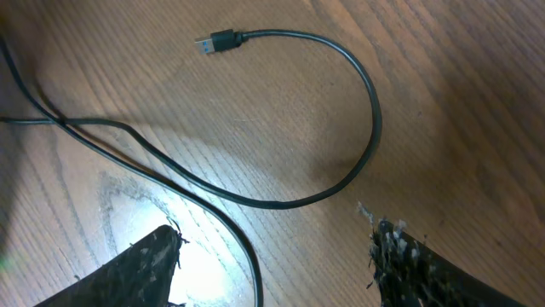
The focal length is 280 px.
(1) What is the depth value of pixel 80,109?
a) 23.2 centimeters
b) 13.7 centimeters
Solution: a)
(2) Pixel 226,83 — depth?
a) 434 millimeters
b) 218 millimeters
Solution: b)
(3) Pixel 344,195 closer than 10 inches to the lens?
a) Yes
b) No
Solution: a)
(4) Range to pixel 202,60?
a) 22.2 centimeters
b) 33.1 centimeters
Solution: a)
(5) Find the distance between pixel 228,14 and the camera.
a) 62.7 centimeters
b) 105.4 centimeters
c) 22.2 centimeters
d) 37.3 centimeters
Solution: c)
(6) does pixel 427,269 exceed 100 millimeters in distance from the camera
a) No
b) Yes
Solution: a)
